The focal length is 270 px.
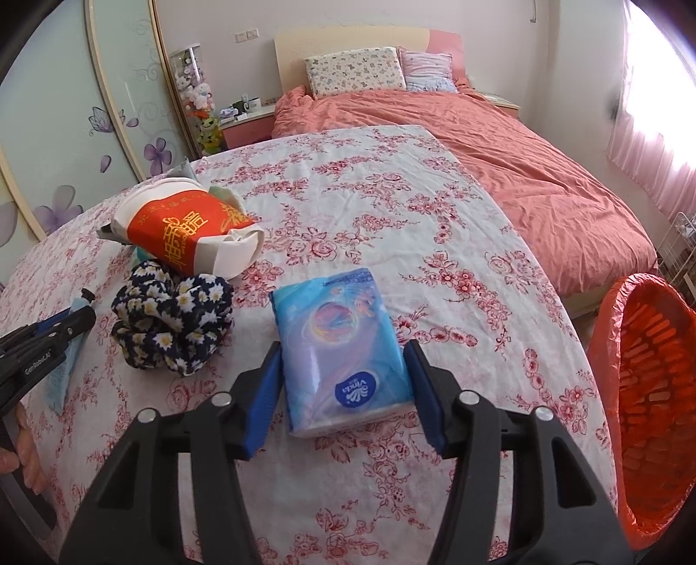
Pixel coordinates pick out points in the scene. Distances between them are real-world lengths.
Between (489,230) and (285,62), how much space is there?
2.069 meters

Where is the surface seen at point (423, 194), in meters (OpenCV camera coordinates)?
(0.065, -0.076, 0.212)

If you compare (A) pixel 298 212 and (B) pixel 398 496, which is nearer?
(B) pixel 398 496

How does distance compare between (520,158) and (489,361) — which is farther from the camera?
(520,158)

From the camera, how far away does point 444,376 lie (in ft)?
0.292

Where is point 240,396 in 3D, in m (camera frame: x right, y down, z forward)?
(-0.035, 0.038, 0.080)

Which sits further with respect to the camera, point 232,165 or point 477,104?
point 477,104

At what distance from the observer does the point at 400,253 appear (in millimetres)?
170

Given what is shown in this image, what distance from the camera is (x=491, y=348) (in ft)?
0.403

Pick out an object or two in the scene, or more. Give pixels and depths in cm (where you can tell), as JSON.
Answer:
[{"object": "daisy scrunchie", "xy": [174, 322], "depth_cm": 10.1}, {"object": "tissue pack", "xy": [342, 348], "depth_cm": 10.8}, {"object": "red paper cup", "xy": [187, 235], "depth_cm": 12.1}, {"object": "orange basket", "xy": [648, 391]}]

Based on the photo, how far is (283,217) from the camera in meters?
0.205

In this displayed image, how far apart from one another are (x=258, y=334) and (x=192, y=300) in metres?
0.046

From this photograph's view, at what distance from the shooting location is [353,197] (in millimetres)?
214

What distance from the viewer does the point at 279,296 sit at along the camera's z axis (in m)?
0.126

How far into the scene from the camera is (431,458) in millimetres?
94

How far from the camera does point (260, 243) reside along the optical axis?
0.166m

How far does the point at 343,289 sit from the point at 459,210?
0.428ft

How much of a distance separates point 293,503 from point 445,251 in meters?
0.168
